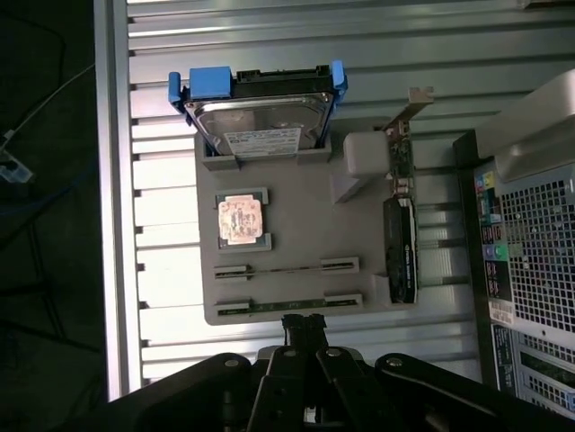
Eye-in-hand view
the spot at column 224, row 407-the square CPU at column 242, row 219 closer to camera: the spot at column 224, row 407
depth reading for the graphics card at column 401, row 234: 296 millimeters
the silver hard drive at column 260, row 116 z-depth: 251 millimeters
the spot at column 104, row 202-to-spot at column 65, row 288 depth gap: 787 millimeters
